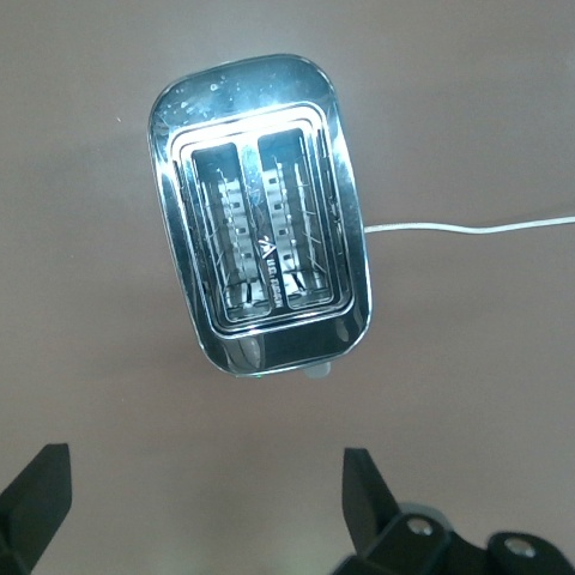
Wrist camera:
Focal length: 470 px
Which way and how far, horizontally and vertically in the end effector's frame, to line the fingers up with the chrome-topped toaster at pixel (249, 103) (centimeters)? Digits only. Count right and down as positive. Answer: (1.9, -17.7)
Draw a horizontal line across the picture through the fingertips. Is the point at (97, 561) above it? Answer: no
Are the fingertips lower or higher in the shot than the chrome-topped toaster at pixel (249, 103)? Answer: lower
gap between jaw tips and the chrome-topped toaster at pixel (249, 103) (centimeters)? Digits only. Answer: 27.1
